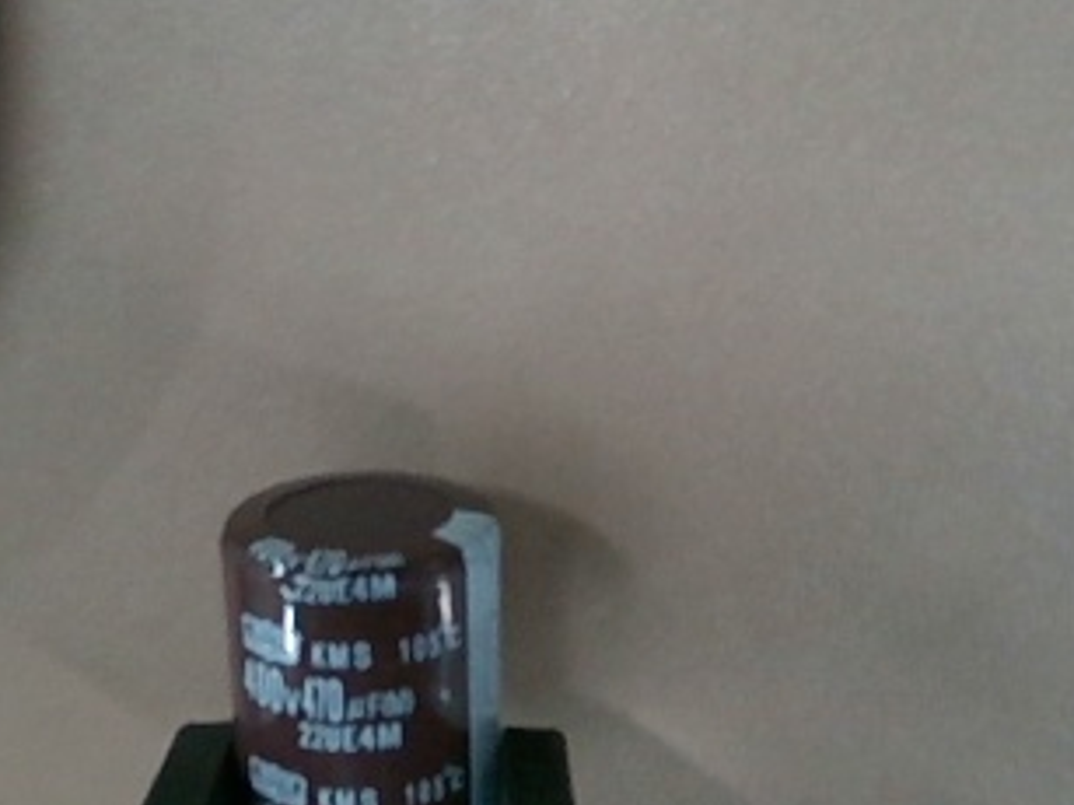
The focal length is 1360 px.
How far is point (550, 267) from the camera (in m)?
0.17
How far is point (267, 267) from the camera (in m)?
0.17
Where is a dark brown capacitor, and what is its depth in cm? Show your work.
Pixel: (362, 712)
Edge pixels: (236, 719), (498, 719)
Size in the image = 498 - 236 = 262 px
Real size ≈ 2.8 cm
Depth = focal length × real size / size in the image = 1360 × 2.8 / 262 = 14.5 cm
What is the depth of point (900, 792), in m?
0.17
